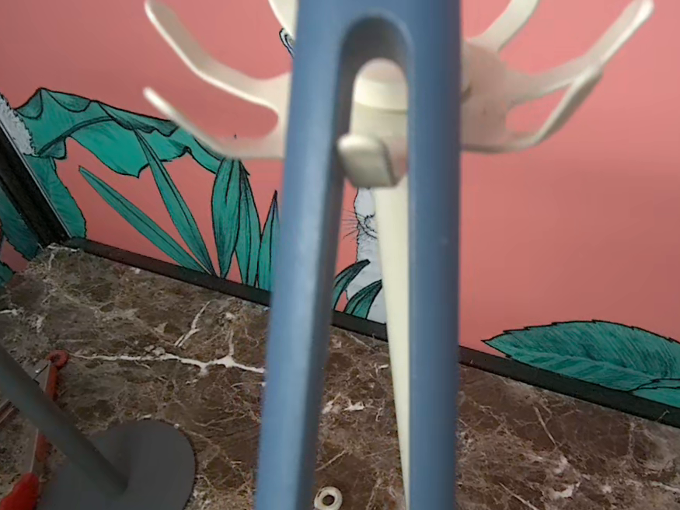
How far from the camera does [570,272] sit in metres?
0.473

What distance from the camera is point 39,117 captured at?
716 mm

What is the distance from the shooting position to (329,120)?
67 mm

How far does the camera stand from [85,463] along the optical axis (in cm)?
46.0

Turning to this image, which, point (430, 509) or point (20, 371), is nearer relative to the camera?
point (430, 509)

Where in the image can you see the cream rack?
(488, 94)

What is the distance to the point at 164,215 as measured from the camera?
2.358ft

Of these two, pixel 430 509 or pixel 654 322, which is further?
pixel 654 322

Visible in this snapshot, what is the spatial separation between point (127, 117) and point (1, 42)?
5.93 inches

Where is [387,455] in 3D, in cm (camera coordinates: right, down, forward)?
(4.8, 18.1, 48.4)

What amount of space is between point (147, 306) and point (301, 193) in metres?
0.664

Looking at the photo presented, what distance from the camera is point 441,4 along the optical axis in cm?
6.7

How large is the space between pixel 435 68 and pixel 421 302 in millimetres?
27

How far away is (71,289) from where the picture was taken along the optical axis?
2.402 ft

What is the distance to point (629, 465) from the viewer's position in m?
0.433

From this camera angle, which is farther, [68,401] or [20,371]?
[68,401]

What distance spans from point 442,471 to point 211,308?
62.3 cm

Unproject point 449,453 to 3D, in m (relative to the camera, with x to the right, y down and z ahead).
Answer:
(0.016, 0.026, 0.069)
